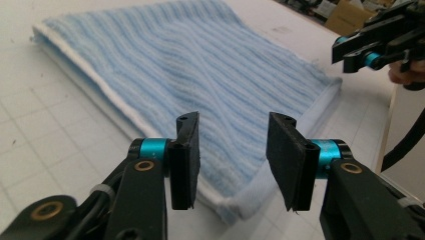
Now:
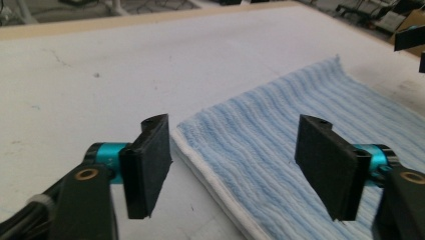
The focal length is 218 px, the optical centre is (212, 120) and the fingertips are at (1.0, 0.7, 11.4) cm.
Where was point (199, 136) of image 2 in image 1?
[78, 38]
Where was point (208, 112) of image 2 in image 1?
[82, 17]
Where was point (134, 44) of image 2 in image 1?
out of view
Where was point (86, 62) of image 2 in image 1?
out of view
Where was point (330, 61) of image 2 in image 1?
[213, 2]
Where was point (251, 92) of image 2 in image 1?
[126, 9]
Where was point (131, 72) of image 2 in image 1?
out of view
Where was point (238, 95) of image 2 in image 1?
[111, 9]
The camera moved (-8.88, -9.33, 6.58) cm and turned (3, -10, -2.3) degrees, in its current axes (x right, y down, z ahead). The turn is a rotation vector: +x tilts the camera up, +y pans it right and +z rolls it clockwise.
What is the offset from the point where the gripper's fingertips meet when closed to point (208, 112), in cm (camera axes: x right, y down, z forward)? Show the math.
Same point in image 1: (82, 17)
Lens distortion: small
With the camera's turn undone = (82, 17) rotated by (-3, 10, 2.3) degrees = (135, 34)
Parallax in y = 34 − 112 = -78 px
Pixels from centre = 34 − 120 = -86 px
Depth = (focal length × move down − pixels from centre × move ahead) ÷ parallax = (218 × (-9.33) − (-86) × 6.58) ÷ (-78) = (-2033.94 − (-565.88)) ÷ (-78) = -1468.06 ÷ (-78) = 18.8 cm
Right of the camera = (x − centre x) × depth ÷ focal length = (208 − 212) × 18.8 ÷ 218 = -0.3 cm
Down from the camera = (y − centre y) × depth ÷ focal length = (112 − 120) × 18.8 ÷ 218 = -0.7 cm
From the fingertips = (right, down, depth) − fingertips = (-0.3, -0.7, 18.8) − (1.0, 0.7, 11.4) = (-1.3, -1.4, 7.4) cm
Would closing now pinch that exact spot? no
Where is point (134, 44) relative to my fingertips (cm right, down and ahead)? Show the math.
Same point in image 1: out of view, so can't triangulate
Depth by eye ≈ 26.5 cm
Right of the camera = (x − centre x) × depth ÷ focal length = (134 − 212) × 26.5 ÷ 218 = -9.5 cm
Down from the camera = (y − centre y) × depth ÷ focal length = (44 − 120) × 26.5 ÷ 218 = -9.2 cm
From the fingertips = (right, down, depth) − fingertips = (-9.5, -9.2, 26.5) − (1.0, 0.7, 11.4) = (-10.5, -9.9, 15.1) cm
Would closing now pinch that exact spot? no
